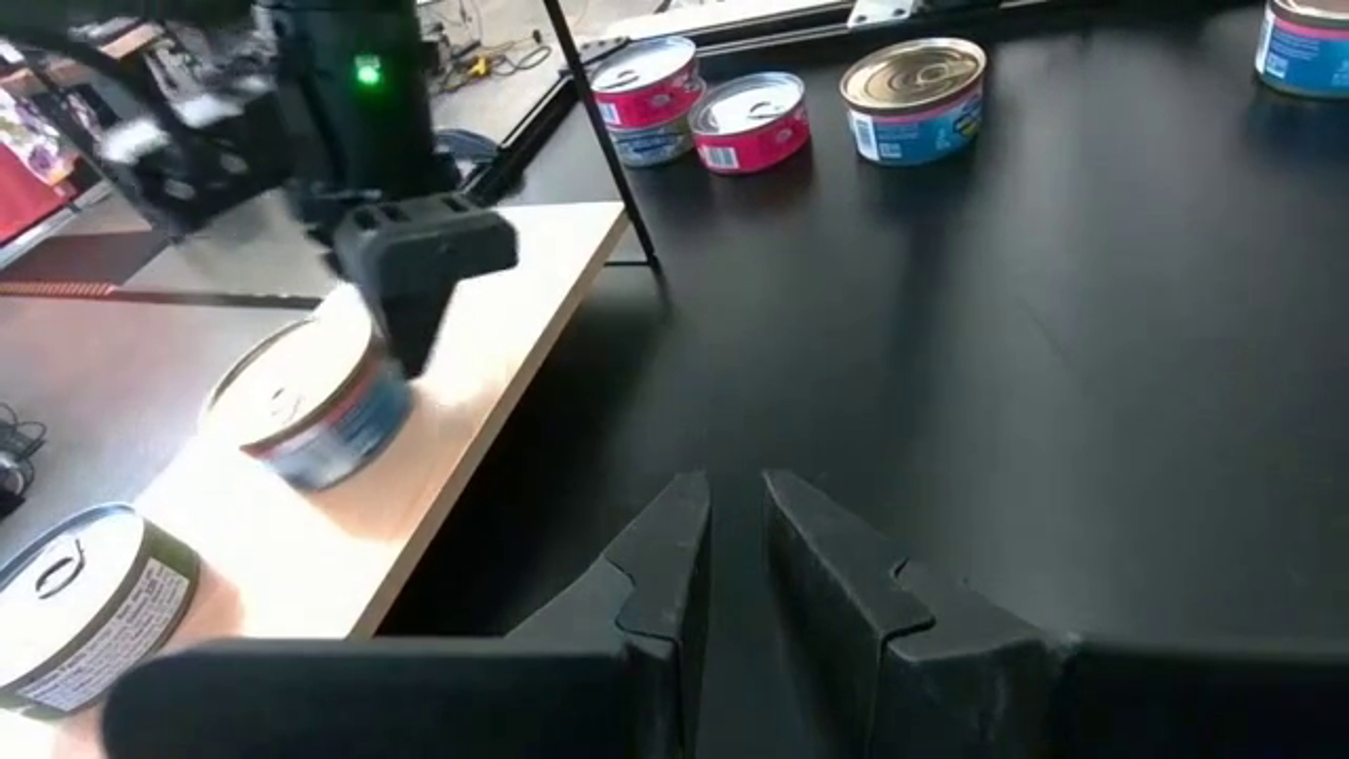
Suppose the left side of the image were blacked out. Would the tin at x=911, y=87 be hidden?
No.

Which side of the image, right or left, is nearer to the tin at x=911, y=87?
Right.

